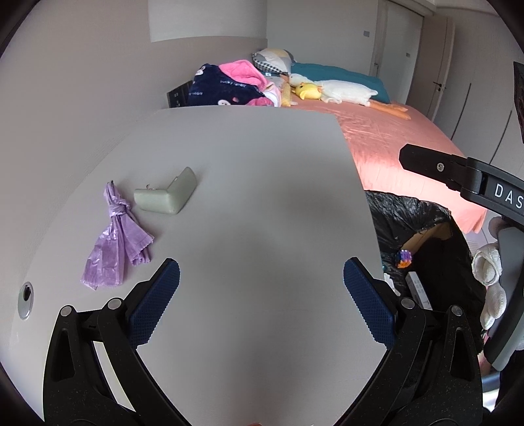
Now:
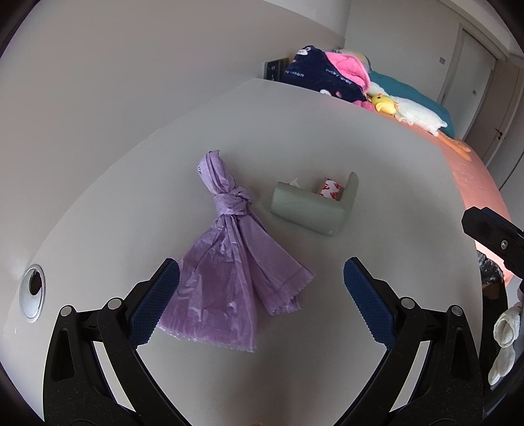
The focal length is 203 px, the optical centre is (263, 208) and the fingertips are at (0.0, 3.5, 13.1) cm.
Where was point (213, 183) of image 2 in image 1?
[108, 200]
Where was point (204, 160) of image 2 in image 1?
[105, 188]
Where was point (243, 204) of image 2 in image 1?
[122, 208]
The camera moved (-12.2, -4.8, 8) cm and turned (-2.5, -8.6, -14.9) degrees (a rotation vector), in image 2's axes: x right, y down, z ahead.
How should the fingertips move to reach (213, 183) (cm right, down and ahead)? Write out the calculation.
Same point in image 1: (108, 200)
Lens distortion: too large to triangulate
Depth ≈ 16.0 cm
Right of the camera = (x − centre x) × depth / focal length = (213 − 263) × 16.0 / 203 = -3.9 cm
Down from the camera = (y − centre y) × depth / focal length = (183 − 208) × 16.0 / 203 = -2.0 cm
Offset = (right, down, depth) − fingertips = (-3.9, -2.0, 16.0) − (0.0, 3.5, 13.1) = (-3.9, -5.5, 2.9) cm
Would closing now pinch that exact spot? no
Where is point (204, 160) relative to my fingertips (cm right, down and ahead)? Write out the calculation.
Same point in image 1: (105, 188)
Lens distortion: too large to triangulate
Depth ≈ 17.1 cm
Right of the camera ≈ -5.3 cm
Down from the camera ≈ -4.3 cm
Offset = (right, down, depth) − fingertips = (-5.3, -4.3, 17.1) − (0.0, 3.5, 13.1) = (-5.3, -7.8, 4.0) cm
Would closing now pinch that exact spot? no
